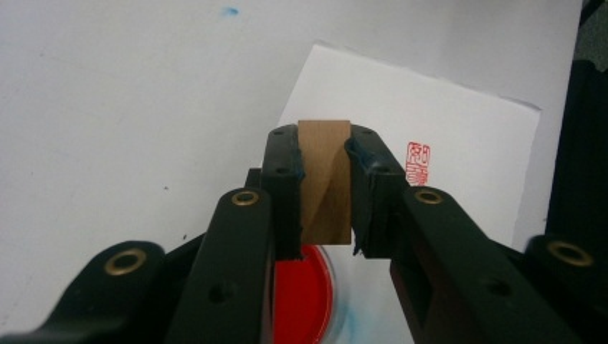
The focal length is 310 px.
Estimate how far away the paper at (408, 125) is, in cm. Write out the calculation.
Real span ≈ 14.7 cm
Edge pixels: (300, 76), (524, 178)
Apparent span = √((524 - 300)² + (178 - 76)²) = 246 px
Distance from the camera = focal length · real span / apparent span = 310 · 14.7 / 246 = 18.5 cm
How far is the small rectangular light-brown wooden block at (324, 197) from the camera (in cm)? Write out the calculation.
Real span ≈ 4.1 cm
Edge pixels: (324, 121), (324, 244)
Apparent span = 244 - 121 = 123 px
Distance from the camera = focal length · real span / apparent span = 310 · 4.1 / 123 = 10.3 cm
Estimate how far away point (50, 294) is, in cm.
17.5
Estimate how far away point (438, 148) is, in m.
0.186
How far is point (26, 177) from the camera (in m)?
0.195
